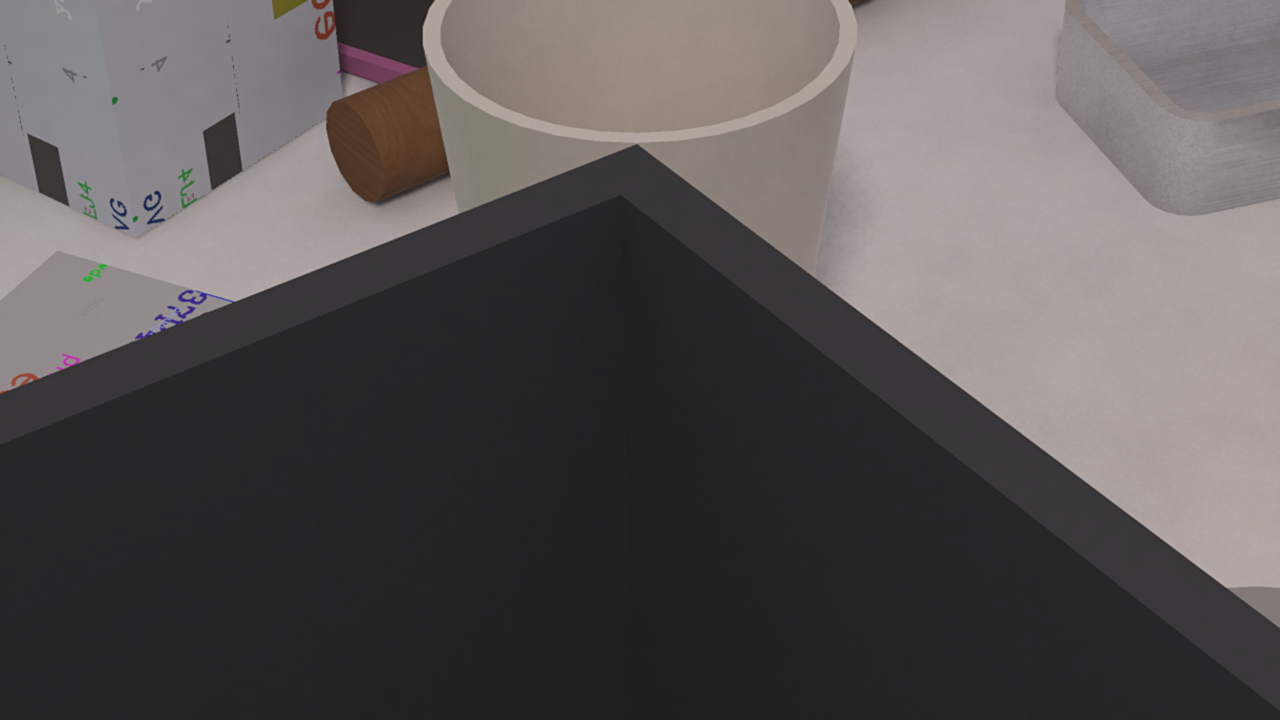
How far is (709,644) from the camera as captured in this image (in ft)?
0.865

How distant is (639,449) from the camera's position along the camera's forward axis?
0.854ft

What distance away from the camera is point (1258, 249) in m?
0.527

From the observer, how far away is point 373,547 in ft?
0.810

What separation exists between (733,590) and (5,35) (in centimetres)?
32.5

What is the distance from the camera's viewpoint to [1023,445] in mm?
209

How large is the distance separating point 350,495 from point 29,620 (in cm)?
3.5

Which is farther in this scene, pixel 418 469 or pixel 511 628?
pixel 511 628

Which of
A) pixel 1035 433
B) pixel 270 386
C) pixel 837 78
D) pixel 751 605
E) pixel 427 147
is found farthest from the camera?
pixel 427 147

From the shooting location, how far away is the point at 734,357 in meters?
0.235

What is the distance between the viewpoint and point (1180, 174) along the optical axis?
531 millimetres

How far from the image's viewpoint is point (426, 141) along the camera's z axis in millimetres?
535

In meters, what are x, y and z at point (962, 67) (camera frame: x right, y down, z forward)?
(0.081, -0.074, 0.591)

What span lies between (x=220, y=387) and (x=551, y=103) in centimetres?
23.2

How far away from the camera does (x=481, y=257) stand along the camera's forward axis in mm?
235

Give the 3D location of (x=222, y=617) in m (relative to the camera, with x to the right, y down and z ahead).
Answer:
(-0.043, 0.026, 0.239)

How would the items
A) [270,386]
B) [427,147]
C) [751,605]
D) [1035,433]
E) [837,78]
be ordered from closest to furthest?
[270,386] → [751,605] → [837,78] → [1035,433] → [427,147]

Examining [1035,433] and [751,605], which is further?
[1035,433]

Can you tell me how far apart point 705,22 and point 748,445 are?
21.7 cm

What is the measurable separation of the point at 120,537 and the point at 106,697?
20mm

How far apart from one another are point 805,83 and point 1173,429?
112 millimetres

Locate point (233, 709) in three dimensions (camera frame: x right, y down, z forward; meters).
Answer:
(-0.043, 0.037, 0.247)
